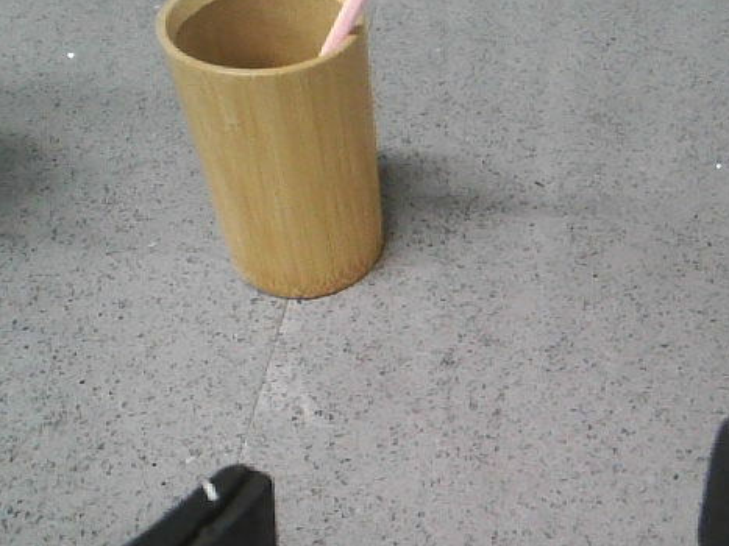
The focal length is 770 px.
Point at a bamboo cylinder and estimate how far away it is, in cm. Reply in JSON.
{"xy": [278, 114], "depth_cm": 30.1}
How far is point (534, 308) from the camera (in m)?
0.39
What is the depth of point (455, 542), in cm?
30.9
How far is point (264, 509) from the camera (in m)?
0.11
